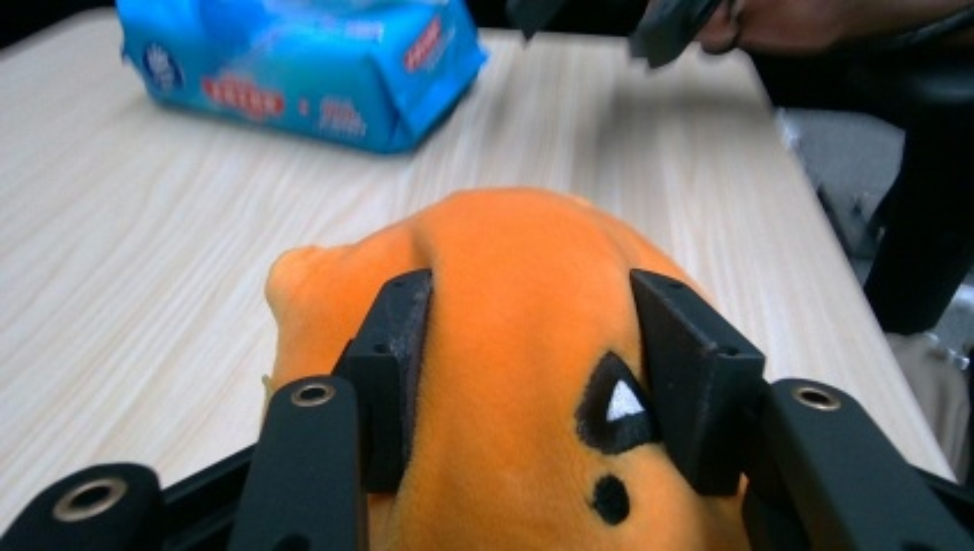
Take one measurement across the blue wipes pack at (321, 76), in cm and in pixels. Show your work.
Real size: about 21.4 cm
Opposite edges: (143, 76), (474, 76)
Size in pixels = 474 - 143 = 331 px
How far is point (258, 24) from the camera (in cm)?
27.6
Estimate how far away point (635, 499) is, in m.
0.070
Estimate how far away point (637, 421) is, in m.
0.078
